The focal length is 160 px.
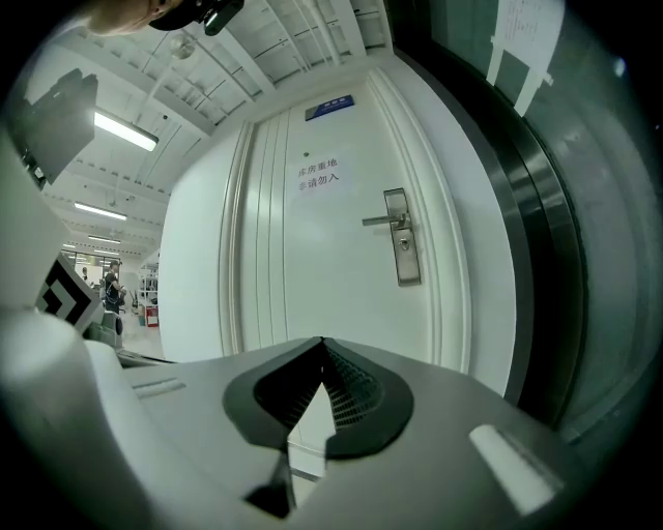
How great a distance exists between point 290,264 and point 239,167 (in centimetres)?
74.8

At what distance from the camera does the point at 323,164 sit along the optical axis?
63.4cm

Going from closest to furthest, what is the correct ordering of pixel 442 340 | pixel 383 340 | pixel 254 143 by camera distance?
1. pixel 442 340
2. pixel 383 340
3. pixel 254 143

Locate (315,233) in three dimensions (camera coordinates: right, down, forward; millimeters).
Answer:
(-58, -113, 611)

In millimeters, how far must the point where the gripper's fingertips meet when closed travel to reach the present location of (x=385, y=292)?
435

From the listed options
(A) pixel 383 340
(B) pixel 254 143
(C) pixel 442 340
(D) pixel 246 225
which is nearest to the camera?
(C) pixel 442 340

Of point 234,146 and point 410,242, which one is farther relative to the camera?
point 234,146

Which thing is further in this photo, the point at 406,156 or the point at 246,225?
the point at 246,225

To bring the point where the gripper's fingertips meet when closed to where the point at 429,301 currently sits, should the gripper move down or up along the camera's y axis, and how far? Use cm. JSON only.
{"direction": "down", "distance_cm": 7.0}

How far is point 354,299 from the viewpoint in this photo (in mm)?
528

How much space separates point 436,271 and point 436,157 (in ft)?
1.303

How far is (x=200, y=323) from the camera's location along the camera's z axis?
2.590 feet

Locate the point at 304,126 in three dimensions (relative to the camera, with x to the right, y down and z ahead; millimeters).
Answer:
(-147, -762, 714)

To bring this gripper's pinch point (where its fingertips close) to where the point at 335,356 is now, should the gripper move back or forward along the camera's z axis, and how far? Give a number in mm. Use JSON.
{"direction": "back", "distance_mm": 20}

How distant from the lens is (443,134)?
16.98 inches

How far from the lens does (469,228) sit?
388 mm

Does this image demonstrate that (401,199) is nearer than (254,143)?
Yes

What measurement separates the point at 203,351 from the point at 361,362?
3.943ft

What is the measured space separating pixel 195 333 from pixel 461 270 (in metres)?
1.446

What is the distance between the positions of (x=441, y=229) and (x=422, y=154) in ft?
0.942

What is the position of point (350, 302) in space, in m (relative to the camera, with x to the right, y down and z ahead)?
(0.071, 0.143, 0.531)

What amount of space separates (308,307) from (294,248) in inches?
9.66

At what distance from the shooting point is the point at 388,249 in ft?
1.665

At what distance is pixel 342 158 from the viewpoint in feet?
1.984

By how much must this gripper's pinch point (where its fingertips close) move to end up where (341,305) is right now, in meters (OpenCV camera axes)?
(0.047, 0.103, 0.435)

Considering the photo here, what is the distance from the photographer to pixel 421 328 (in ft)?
1.427

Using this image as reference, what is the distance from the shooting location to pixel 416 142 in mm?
456
